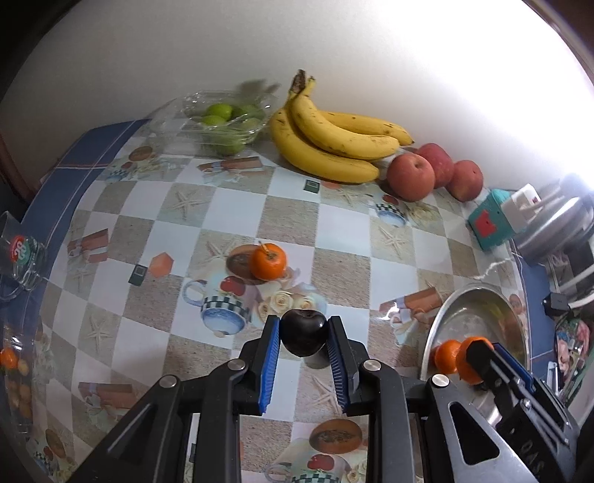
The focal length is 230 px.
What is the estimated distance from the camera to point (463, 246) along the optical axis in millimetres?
296

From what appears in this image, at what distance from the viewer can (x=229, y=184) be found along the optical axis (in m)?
0.277

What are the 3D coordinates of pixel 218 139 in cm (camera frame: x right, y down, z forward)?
(-11.3, -16.7, 26.7)

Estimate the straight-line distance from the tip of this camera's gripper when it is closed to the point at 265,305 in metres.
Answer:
0.098

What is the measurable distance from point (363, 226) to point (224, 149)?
0.730 feet

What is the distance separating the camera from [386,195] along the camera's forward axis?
311mm

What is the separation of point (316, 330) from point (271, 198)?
201 millimetres

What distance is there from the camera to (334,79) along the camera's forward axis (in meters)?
0.286

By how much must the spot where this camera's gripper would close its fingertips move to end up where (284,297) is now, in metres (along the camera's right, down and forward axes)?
(-0.016, 0.001, 0.098)

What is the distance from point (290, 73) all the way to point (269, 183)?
0.214m

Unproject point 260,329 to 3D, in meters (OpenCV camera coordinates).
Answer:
(-0.039, 0.066, 0.211)

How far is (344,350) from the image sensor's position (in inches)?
3.54

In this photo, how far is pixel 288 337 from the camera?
0.116 m

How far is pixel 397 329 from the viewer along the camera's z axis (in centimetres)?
22.8

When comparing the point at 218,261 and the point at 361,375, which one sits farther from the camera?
the point at 218,261

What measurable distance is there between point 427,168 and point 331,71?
0.722ft

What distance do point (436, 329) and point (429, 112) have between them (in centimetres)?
36.7

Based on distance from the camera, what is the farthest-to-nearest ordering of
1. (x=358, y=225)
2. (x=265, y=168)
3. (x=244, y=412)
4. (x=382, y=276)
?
(x=265, y=168)
(x=358, y=225)
(x=382, y=276)
(x=244, y=412)

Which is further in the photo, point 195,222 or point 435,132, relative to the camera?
point 435,132

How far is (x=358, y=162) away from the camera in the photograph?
0.285m

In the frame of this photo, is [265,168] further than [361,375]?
Yes

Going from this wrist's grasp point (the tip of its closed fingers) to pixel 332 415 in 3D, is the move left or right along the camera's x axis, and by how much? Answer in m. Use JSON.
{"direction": "right", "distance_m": 0.031}

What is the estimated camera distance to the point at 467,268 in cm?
27.9

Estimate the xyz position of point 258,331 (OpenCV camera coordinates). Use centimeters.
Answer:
(-4.1, 6.7, 21.0)

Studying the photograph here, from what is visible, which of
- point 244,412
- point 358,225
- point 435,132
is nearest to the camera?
point 244,412

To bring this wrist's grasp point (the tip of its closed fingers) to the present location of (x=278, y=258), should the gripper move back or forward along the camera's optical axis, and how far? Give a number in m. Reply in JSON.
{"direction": "forward", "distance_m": 0.083}

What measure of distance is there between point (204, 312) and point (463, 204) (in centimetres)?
46.0
